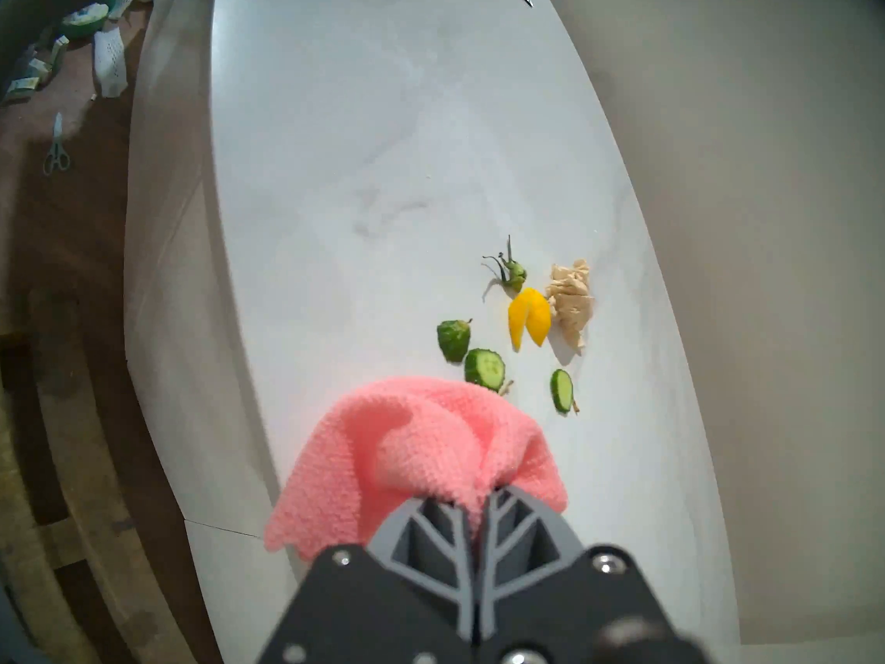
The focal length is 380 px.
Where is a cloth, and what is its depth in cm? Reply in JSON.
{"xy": [419, 447], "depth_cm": 10.7}
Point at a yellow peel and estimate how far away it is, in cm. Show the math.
Pixel: (533, 320)
Opposite edges: (524, 289), (533, 341)
Size in the image = sqrt((533 - 524)^2 + (341 - 289)^2) = 53 px
Physical size ≈ 3.6 cm
Distance from the camera = focal length * physical size / size in the image = 380 * 3.6 / 53 = 25.8 cm
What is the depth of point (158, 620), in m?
0.540
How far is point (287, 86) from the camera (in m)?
0.142
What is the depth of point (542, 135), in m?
0.384
